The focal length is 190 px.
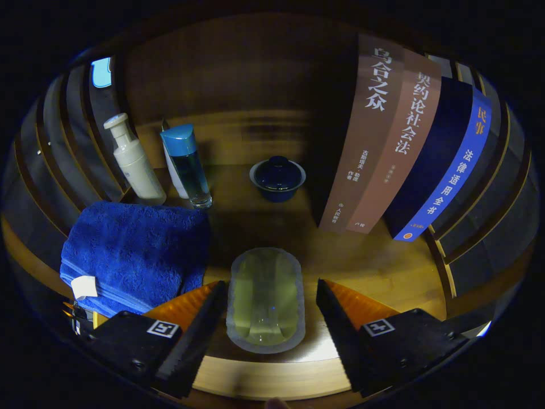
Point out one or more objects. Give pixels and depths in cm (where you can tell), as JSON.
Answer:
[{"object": "blue cap", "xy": [181, 140], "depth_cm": 17.0}, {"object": "wooden bench", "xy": [393, 267], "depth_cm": 19.0}, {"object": "small white tag", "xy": [84, 287]}, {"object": "small dark blue lidded bowl", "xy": [277, 178], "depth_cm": 23.8}, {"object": "blue book", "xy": [441, 165]}, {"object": "cream pump bottle", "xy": [134, 162], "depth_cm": 19.2}]

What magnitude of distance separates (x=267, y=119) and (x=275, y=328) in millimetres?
308

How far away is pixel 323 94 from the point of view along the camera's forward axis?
0.223 m

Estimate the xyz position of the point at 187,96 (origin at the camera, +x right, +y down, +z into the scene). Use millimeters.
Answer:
(-133, -198, 223)

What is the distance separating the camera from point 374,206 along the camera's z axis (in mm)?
190

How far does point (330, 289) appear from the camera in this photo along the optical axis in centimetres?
11.9

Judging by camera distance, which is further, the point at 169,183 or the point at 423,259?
the point at 169,183

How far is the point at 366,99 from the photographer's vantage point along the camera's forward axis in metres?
0.104

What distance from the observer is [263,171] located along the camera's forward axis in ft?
0.808

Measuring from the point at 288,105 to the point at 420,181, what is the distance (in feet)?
0.717

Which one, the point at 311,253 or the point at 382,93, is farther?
the point at 311,253

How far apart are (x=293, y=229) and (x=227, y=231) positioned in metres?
0.086

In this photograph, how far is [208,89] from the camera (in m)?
0.218

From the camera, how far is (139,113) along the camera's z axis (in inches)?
9.14

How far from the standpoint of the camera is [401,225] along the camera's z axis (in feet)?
0.670

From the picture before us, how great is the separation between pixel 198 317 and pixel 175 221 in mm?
119

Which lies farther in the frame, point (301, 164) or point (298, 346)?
point (301, 164)

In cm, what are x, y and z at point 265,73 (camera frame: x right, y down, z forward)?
(-1.0, -21.5, 20.1)
